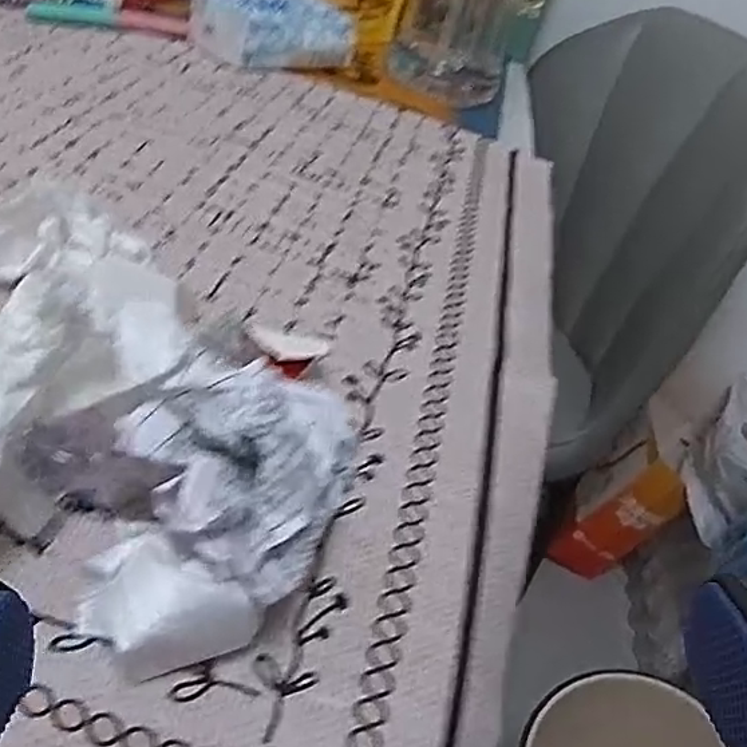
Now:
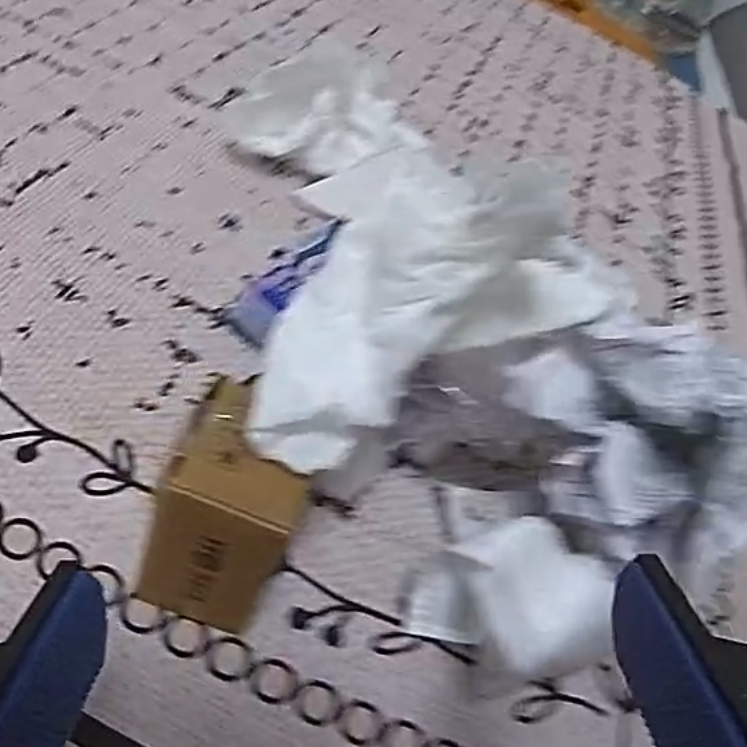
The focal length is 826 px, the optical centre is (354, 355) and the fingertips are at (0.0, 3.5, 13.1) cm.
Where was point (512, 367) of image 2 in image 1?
[119, 421]
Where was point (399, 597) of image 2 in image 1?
[73, 608]
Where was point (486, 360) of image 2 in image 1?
[101, 419]
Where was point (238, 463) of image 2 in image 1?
out of view
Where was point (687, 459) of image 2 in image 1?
[253, 473]
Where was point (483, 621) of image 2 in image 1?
[105, 615]
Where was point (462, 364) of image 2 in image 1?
[82, 424]
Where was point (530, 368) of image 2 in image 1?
[131, 419]
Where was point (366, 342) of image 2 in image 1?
out of view
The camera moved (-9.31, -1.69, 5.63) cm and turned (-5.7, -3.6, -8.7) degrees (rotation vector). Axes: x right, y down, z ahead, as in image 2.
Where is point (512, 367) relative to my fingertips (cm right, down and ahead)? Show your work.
Same point in image 1: (119, 421)
Lens distortion: small
With the camera's turn undone = (119, 421) rotated by (5.7, 3.6, 8.7) degrees = (173, 307)
Disparity in x = 173 − 512 = -339 px
Pixels from centre = 173 − 354 = -181 px
Depth = (focal length × move right − pixels from centre × move ahead) ÷ disparity = (826 × (-9.31) − (-181) × 5.63) ÷ (-339) = (-7690.06 − (-1019.03)) ÷ (-339) = -6671.03 ÷ (-339) = 19.7 cm
Right of the camera = (x − centre x) × depth ÷ focal length = (512 − 354) × 19.7 ÷ 826 = 3.8 cm
Down from the camera = (y − centre y) × depth ÷ focal length = (367 − 355) × 19.7 ÷ 826 = 0.3 cm
Offset = (right, down, depth) − fingertips = (3.8, 0.3, 19.7) − (0.0, 3.5, 13.1) = (3.8, -3.2, 6.6) cm
Between the fingers? no
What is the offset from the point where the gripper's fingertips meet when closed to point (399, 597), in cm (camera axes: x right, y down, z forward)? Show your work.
Same point in image 1: (73, 608)
Lens distortion: too large to triangulate
Estimated depth ≈ 19.9 cm
Right of the camera ≈ 1.1 cm
Down from the camera ≈ 6.0 cm
Offset = (right, down, depth) − fingertips = (1.1, 6.0, 19.9) − (0.0, 3.5, 13.1) = (1.1, 2.5, 6.8) cm
Between the fingers? no
